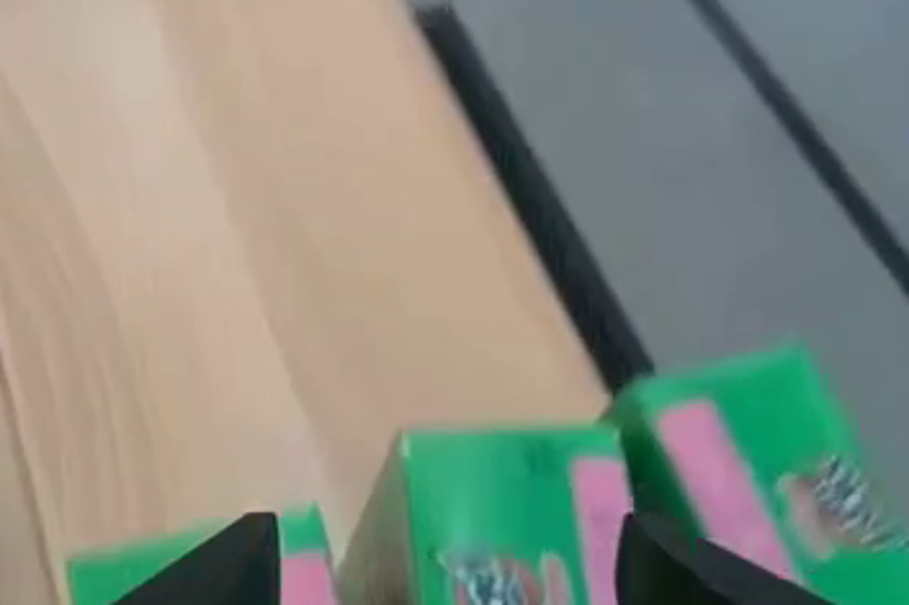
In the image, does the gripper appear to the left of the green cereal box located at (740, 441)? Yep
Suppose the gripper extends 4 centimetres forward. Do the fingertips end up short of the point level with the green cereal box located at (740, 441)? Yep
